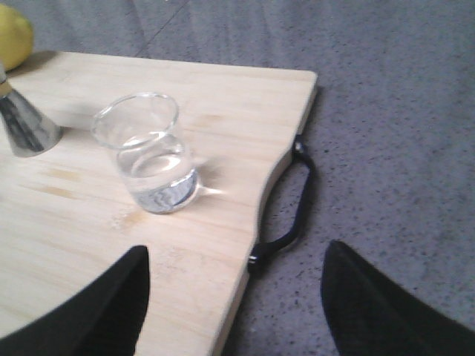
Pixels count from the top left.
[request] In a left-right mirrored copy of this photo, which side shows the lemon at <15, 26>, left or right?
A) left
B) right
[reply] B)
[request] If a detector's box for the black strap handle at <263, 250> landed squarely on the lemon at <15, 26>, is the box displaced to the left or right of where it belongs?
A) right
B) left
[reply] B)
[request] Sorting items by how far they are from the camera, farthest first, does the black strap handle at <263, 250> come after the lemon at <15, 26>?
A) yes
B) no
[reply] A)
